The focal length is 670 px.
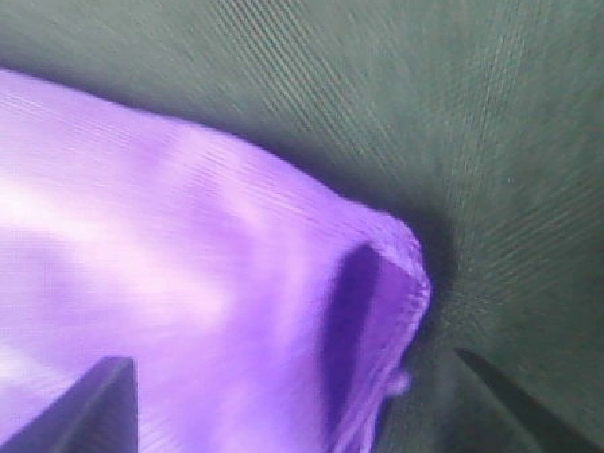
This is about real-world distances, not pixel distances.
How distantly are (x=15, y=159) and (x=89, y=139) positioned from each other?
0.067ft

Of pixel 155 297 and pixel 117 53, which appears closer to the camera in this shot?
pixel 155 297

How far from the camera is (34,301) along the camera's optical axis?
17.2 centimetres

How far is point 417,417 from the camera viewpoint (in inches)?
6.79

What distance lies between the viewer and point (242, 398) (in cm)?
16.0

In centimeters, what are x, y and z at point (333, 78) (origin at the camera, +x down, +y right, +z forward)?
(-4.0, 0.8, 18.2)

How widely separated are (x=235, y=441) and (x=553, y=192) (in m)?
0.10

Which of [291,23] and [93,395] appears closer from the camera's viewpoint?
[93,395]

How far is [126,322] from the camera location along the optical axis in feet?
0.55

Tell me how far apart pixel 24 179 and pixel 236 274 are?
0.206 feet

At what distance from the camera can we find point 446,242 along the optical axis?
0.17 m

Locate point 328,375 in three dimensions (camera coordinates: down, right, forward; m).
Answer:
(0.035, 0.006, 0.159)

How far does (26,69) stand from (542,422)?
0.559 ft

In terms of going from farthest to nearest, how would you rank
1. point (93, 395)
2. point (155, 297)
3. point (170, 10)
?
point (170, 10)
point (155, 297)
point (93, 395)

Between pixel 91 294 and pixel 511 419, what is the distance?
113 millimetres

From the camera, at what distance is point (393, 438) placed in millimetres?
173

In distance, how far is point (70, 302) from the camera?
17.0cm

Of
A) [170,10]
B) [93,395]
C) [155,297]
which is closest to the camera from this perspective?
[93,395]

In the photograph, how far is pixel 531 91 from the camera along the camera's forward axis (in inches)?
6.77

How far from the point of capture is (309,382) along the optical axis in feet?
0.52

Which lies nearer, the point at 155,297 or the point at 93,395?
the point at 93,395

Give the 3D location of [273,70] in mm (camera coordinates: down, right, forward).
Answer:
(-43, -8, 185)

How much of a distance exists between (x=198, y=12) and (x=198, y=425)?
11.2 centimetres
